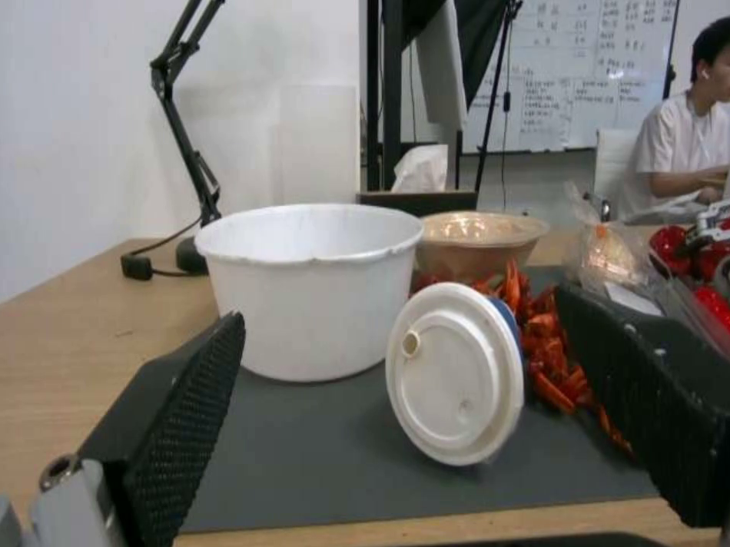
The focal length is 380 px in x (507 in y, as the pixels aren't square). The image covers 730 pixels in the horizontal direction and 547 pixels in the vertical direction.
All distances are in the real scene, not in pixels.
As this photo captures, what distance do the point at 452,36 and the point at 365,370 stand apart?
3.632 feet

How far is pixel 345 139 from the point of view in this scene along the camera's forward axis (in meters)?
0.723

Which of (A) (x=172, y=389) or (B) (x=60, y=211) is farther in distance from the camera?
(B) (x=60, y=211)

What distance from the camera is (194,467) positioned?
0.086 m

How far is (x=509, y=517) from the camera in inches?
8.21

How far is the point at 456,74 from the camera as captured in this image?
1230 mm

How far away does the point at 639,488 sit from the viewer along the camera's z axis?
22.4cm

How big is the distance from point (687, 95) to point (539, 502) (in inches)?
86.13

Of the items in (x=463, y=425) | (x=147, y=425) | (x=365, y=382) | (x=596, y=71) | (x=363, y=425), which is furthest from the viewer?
(x=596, y=71)

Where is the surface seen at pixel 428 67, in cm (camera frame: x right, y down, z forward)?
(24.0, -59.2, 144.4)

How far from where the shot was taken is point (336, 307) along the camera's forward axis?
30.0 centimetres

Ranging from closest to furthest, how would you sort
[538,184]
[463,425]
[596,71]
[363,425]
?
1. [463,425]
2. [363,425]
3. [596,71]
4. [538,184]

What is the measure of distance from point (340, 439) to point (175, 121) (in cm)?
57.5

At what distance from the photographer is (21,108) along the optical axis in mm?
697

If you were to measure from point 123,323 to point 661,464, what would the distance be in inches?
19.76

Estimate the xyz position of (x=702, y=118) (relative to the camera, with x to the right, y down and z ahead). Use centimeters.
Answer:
(154.9, -53.4, 172.4)

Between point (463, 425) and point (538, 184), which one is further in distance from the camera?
point (538, 184)

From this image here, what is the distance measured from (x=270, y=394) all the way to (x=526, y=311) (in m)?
0.268

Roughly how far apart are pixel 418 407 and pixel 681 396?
17.0 centimetres

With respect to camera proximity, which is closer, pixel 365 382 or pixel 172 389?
pixel 172 389

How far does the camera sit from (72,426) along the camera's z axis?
285 millimetres

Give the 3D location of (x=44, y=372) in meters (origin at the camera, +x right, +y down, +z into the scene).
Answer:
(-0.302, 0.070, 0.350)

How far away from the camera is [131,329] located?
16.70 inches
